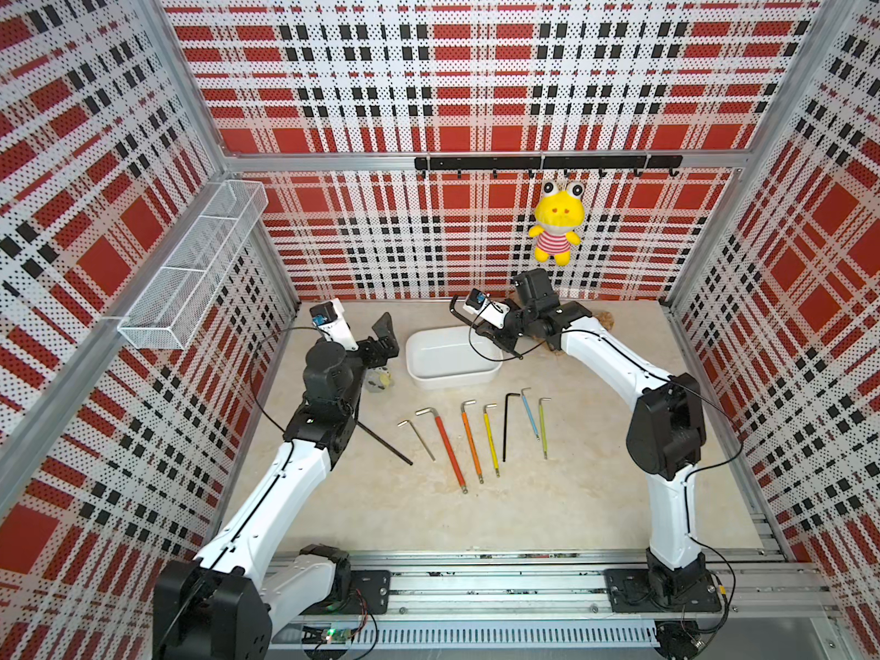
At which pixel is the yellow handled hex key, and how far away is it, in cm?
(490, 434), 95.7 cm
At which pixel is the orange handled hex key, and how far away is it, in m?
(471, 441), 0.942 m
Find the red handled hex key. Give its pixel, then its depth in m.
(442, 432), 0.962 m
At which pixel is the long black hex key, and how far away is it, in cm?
(358, 424), 97.6 cm
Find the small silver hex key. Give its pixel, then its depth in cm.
(406, 421), 97.7 cm
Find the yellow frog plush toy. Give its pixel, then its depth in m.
(559, 210), 0.930 m
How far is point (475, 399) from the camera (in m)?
1.02
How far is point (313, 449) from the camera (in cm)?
54.2
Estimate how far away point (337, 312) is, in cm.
66.1
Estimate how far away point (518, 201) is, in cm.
103.0
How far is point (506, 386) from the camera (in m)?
1.06
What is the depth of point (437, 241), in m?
1.13
